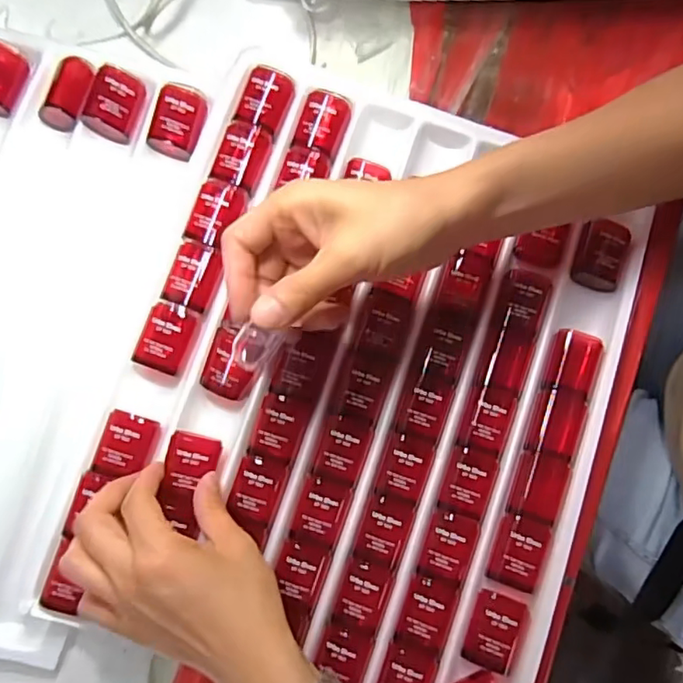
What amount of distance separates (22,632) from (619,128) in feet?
1.49

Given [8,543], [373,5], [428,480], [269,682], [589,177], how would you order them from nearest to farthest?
1. [269,682]
2. [589,177]
3. [428,480]
4. [8,543]
5. [373,5]

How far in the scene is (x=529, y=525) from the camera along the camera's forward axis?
31.9 centimetres

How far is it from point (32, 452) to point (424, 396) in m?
0.29

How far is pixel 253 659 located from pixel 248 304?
0.578 ft

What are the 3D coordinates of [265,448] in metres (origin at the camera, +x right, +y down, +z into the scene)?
(-0.046, 0.068, 0.348)

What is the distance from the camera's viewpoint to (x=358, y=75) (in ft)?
1.41

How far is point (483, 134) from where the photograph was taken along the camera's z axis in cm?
39.4

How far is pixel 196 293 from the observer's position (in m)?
0.37

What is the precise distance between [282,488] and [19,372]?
9.21 inches

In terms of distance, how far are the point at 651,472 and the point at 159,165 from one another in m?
0.42

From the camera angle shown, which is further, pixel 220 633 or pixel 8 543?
pixel 8 543

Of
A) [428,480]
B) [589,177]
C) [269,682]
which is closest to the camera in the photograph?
[269,682]

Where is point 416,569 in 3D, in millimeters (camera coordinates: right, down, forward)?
(46, 138, 326)

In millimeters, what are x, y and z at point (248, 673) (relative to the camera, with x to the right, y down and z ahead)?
(-45, 162, 265)

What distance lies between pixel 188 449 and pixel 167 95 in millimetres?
235

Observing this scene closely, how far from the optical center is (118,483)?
12.61 inches

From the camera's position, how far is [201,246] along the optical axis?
374 mm

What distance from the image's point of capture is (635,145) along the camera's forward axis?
295 mm

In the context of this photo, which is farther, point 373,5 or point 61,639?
point 373,5

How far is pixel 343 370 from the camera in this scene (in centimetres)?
35.5

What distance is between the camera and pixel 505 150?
0.29m
